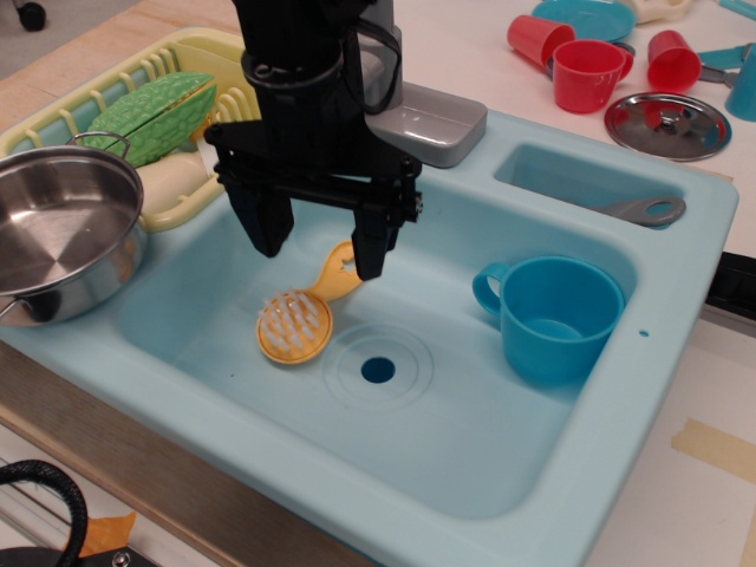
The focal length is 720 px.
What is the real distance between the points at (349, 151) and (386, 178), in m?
0.023
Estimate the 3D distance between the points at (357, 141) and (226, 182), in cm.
6.5
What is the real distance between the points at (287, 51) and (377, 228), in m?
0.086
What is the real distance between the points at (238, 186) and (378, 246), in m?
0.070
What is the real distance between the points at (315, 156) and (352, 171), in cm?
1.7
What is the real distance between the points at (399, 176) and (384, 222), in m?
0.024
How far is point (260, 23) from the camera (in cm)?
26.1
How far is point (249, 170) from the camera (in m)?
0.330
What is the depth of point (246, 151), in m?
0.317
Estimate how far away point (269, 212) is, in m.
0.350
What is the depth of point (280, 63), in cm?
27.0
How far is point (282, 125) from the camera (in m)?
0.294
